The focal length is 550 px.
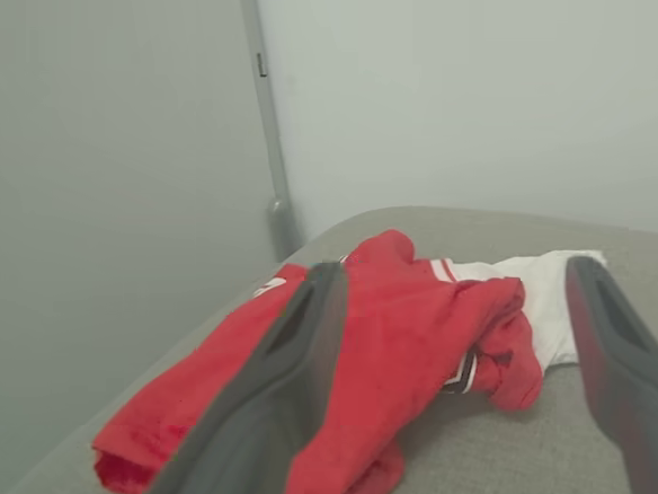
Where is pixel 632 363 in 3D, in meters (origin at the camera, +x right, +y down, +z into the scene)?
(0.041, 0.016, 0.068)

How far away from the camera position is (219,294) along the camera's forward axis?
2.780 feet

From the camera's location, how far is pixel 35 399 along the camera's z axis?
63.4 centimetres

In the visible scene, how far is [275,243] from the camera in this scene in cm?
94.4

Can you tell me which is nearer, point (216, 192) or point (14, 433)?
point (14, 433)

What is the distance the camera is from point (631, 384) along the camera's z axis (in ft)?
0.216

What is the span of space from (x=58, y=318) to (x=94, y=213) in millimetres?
113

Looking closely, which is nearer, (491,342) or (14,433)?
(491,342)

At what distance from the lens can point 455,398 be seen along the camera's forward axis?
30.6 cm

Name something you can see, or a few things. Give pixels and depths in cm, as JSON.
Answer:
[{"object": "garment", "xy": [405, 345], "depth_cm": 27.4}]

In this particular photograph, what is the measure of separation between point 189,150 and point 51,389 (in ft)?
1.017

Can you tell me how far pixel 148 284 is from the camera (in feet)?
2.431

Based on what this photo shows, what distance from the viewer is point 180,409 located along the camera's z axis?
0.301m

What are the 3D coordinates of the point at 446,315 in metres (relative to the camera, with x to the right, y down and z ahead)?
(0.060, 0.036, 0.284)

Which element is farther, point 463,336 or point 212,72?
point 212,72

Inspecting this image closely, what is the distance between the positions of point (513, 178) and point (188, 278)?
0.449 metres

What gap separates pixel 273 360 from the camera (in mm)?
86

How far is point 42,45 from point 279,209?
411 millimetres
